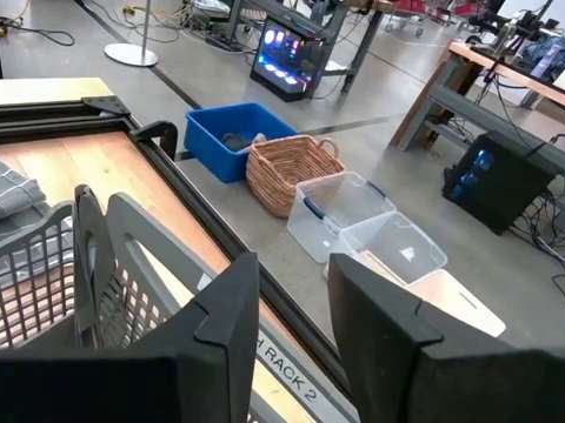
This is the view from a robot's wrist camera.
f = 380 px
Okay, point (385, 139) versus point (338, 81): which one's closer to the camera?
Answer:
Point (385, 139)
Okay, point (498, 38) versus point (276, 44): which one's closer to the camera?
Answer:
Point (498, 38)
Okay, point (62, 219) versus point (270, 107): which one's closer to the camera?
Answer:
Point (62, 219)
